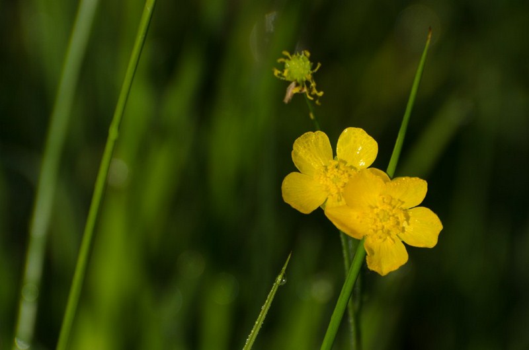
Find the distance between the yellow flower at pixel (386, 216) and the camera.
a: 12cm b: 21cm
b: 21cm
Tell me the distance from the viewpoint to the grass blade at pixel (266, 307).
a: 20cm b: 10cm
a: 20cm
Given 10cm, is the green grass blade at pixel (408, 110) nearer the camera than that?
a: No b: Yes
a: No
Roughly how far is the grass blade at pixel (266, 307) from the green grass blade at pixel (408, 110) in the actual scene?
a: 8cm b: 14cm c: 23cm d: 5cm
d: 5cm
